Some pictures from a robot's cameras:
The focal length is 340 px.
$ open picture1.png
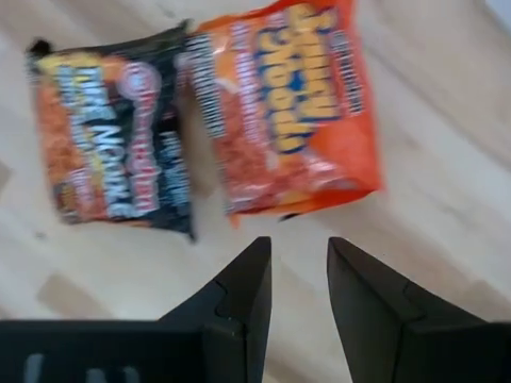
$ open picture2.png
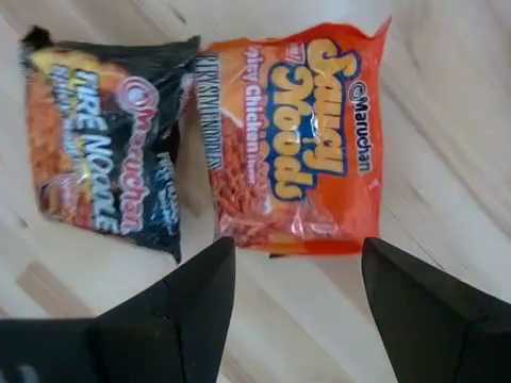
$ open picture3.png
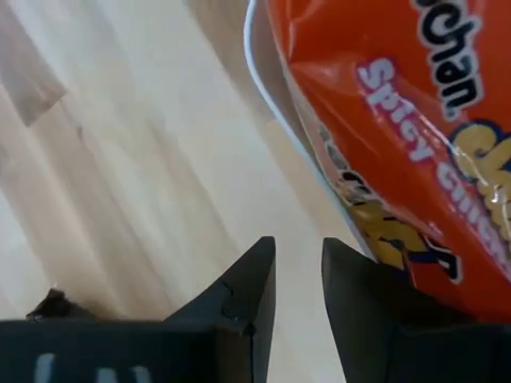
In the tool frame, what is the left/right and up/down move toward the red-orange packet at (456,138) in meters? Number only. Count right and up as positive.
(+0.022, +0.044)

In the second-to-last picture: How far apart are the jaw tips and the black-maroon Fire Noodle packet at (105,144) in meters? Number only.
0.158

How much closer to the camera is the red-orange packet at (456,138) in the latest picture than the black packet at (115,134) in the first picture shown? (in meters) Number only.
0.167

